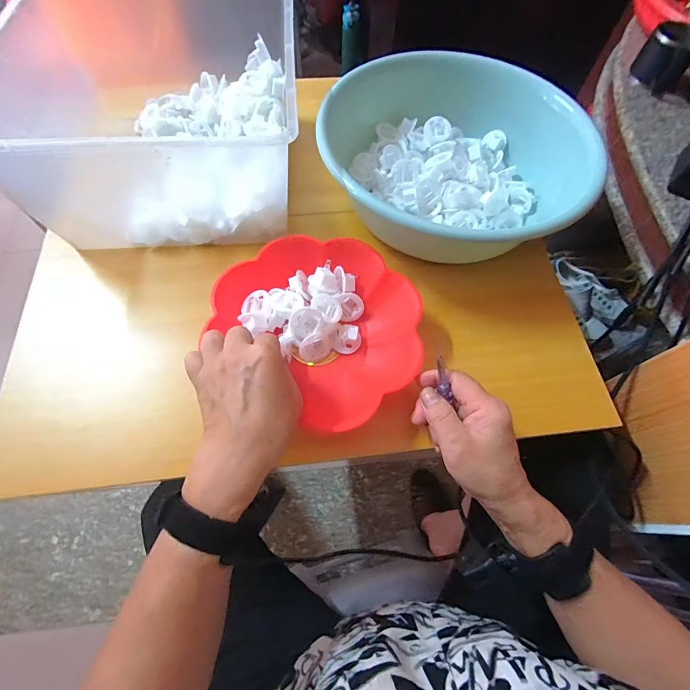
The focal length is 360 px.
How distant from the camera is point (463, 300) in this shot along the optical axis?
16.10 inches

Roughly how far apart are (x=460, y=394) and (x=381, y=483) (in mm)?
596

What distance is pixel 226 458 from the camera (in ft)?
0.797

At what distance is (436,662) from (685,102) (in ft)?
2.378

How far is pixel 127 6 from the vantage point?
970 mm

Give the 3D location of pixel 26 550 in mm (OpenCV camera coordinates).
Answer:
(-659, 424, 748)

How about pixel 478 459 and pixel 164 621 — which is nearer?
pixel 164 621

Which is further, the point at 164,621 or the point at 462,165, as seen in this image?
the point at 462,165

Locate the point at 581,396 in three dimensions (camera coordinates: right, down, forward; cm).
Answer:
(24.3, 5.3, 37.3)

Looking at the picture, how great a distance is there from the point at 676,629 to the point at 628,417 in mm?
239

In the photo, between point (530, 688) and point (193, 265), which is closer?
point (530, 688)

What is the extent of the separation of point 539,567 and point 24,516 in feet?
3.231

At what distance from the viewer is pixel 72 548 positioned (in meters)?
0.754

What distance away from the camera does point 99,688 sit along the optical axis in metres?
0.206

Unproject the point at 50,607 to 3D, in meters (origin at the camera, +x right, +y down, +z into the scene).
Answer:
(-0.574, 0.512, 0.705)

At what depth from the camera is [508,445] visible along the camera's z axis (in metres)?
0.278

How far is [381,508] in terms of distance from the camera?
0.805 metres

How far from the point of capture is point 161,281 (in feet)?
1.354

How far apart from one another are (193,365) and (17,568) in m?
0.827

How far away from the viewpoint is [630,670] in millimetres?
250

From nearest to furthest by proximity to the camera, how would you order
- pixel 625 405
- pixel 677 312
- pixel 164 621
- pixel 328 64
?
pixel 164 621 → pixel 677 312 → pixel 625 405 → pixel 328 64

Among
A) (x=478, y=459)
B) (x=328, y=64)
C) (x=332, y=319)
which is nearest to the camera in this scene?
(x=478, y=459)

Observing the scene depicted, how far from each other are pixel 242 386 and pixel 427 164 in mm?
366
